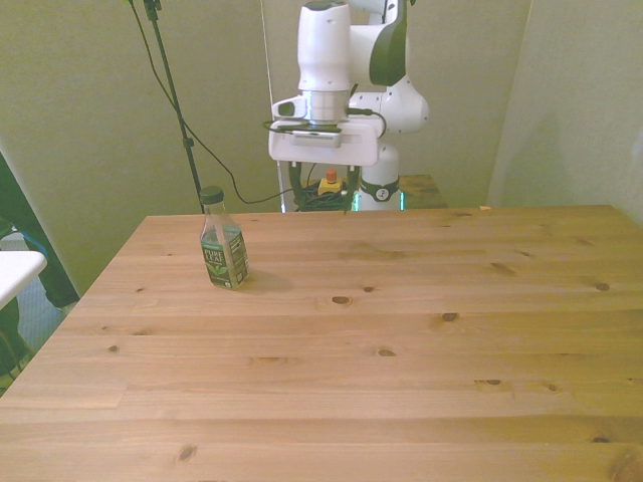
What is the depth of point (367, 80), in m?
0.705
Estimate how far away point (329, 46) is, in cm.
60.9
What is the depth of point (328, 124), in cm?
67.5
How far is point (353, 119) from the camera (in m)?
0.683
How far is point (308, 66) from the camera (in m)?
0.629
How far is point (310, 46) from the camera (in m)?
0.613
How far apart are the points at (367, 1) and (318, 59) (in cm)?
28.0
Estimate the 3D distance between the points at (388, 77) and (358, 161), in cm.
15.0
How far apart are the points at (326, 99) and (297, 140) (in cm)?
9.4
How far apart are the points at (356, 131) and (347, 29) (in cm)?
15.4
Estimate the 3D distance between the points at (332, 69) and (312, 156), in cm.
14.9
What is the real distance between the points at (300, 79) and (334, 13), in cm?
10.9
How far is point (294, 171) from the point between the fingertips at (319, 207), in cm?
8.6
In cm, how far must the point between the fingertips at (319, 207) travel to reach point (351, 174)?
9.6
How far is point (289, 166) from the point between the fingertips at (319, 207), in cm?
9.8
